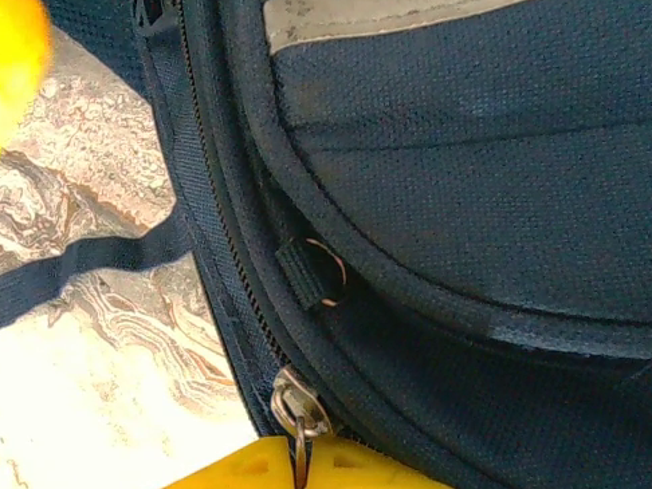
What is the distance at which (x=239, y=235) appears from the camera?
0.104 metres

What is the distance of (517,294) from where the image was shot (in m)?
0.080

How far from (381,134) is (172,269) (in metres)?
0.151

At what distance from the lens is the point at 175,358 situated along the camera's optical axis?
216 mm

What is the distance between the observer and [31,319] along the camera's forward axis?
241mm

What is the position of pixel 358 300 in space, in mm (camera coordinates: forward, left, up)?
(96, -6, -10)

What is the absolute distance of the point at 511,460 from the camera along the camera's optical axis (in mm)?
79

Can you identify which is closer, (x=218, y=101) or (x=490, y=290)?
(x=490, y=290)

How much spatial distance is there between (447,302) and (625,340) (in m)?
0.025

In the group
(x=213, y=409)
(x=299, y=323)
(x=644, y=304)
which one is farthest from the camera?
(x=213, y=409)

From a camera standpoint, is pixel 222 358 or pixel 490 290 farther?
pixel 222 358

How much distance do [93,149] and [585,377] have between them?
0.224 meters

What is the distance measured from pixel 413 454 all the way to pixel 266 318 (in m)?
0.036

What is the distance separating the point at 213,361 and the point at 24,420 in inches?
4.25

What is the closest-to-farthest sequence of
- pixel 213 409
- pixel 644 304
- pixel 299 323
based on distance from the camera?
pixel 644 304 → pixel 299 323 → pixel 213 409

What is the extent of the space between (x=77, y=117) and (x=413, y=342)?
21.5cm

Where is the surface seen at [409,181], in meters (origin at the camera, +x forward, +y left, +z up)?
(0.090, -0.014, 0.011)

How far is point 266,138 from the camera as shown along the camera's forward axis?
0.101 metres

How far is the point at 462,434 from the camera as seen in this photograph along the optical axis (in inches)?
3.23

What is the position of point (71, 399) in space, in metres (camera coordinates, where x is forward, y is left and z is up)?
(0.230, 0.117, -0.072)

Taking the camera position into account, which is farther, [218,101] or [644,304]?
[218,101]

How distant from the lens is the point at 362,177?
94 millimetres

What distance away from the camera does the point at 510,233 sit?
0.270ft
